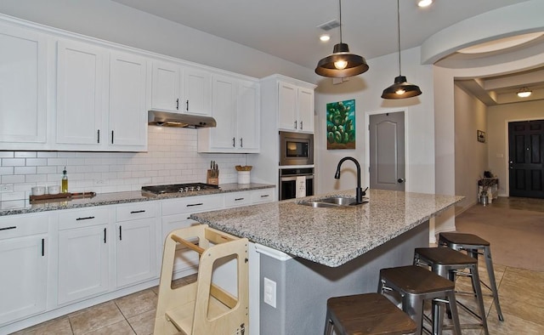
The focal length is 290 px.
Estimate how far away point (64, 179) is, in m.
2.90
